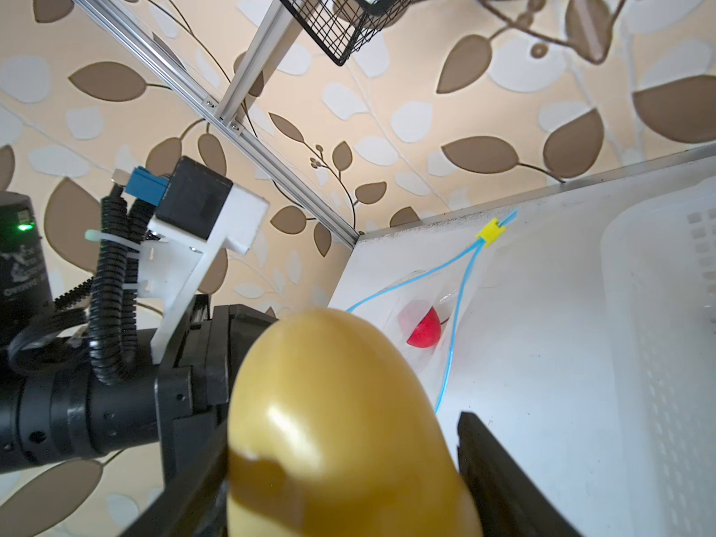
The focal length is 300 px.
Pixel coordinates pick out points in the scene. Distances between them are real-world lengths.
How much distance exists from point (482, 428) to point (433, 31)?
426 mm

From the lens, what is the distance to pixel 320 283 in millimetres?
814

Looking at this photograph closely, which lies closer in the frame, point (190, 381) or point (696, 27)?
point (190, 381)

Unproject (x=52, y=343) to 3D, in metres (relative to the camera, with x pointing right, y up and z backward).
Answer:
(-0.154, -0.035, -0.148)

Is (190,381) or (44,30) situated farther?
(44,30)

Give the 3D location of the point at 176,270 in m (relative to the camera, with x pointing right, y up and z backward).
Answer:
(-0.094, -0.001, -0.154)

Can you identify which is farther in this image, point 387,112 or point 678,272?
point 387,112

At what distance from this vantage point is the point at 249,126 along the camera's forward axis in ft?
2.18

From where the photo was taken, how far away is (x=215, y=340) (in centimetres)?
15.1

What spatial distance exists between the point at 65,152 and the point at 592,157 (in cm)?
83.7

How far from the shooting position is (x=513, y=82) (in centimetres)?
37.9

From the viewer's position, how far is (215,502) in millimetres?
75

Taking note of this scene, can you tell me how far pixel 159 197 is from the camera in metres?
0.14

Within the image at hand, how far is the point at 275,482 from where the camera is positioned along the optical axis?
0.215 feet

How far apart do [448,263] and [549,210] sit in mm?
161

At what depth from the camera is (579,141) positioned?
40.8 centimetres

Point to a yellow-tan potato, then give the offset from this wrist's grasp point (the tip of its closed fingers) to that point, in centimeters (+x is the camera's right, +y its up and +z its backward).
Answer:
(329, 408), offset (-0.3, 2.0, 2.9)

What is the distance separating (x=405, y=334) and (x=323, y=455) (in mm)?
454
